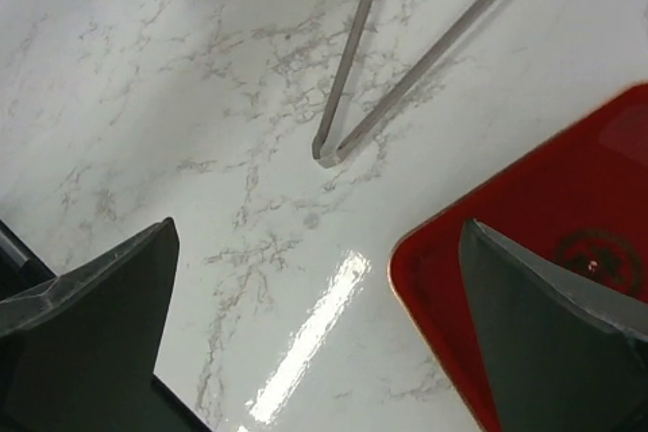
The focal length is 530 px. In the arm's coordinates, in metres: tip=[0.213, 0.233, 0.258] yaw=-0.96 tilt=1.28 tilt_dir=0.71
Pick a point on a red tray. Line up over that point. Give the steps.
Red tray: at (639, 199)
Spot straight below the gripper: (425, 321)
Offset right in the picture ≈ 0.146 m
Offset up in the picture ≈ 0.075 m
Picture right, in the arm's axes = (cos(yaw), sin(yaw)) = (cos(-0.96), sin(-0.96)) = (0.574, -0.819)
Picture up, in the arm's axes = (-sin(yaw), cos(yaw)) = (0.819, 0.574)
Move = offset right · picture right + offset up · picture up = 0.146 · (0.574, -0.819) + 0.075 · (0.819, 0.574) = (0.145, -0.077) m
Goal = tip + move = (0.213, 0.233) + (0.145, -0.077) = (0.358, 0.156) m
Length of the move = √(0.145² + (-0.077)²) = 0.164 m
Lined up already (within 0.02 m)? 0.164 ≥ 0.02, so no
